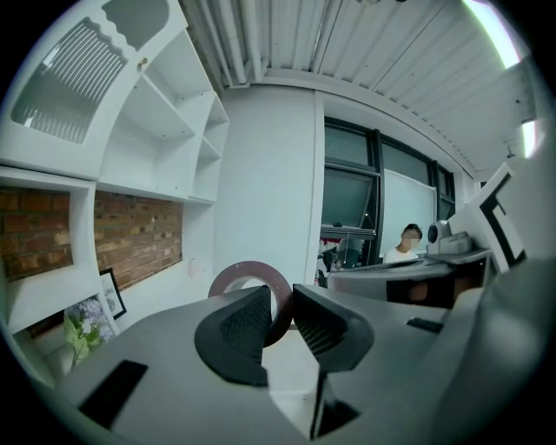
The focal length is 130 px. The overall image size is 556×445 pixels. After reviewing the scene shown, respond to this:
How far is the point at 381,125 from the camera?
1.326m

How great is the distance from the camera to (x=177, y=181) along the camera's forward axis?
0.508 meters

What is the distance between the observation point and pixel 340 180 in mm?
1581

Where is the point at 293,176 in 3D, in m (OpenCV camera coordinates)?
(0.121, -0.392, 1.139)

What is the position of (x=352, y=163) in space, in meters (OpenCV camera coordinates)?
(0.898, -0.704, 1.435)

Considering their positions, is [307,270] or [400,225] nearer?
[307,270]

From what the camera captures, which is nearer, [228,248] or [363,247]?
[228,248]

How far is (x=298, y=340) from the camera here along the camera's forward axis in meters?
1.024

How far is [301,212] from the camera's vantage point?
115.4 cm

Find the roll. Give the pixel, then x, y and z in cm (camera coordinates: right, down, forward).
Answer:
(228,277), at (-4.2, 4.7, 9.9)

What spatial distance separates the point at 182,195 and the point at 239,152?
0.790m

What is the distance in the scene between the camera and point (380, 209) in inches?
56.70

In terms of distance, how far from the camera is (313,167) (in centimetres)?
115.2

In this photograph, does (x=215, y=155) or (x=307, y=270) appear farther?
(x=307, y=270)

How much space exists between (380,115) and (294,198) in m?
1.625

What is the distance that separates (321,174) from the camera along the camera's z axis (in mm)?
1156

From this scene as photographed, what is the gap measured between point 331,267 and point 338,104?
2.196 metres

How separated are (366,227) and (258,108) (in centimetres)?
197.4
